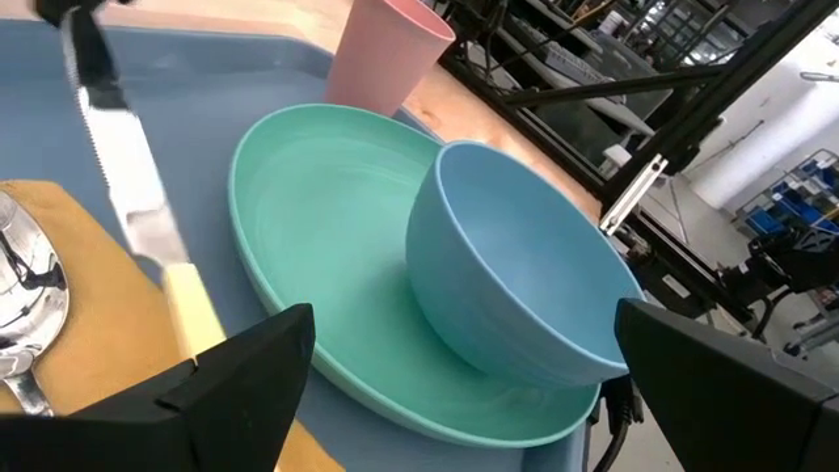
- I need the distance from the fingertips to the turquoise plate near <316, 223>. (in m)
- 0.169 m.
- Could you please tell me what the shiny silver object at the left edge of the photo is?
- It is a metal spoon.
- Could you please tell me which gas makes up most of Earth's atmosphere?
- Nitrogen
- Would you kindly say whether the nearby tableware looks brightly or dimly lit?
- Brightly lit
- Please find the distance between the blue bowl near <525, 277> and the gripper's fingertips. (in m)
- 0.193 m.
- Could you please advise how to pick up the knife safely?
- Grasp it by its pale yellow handle and keep clear of the serrated blade.
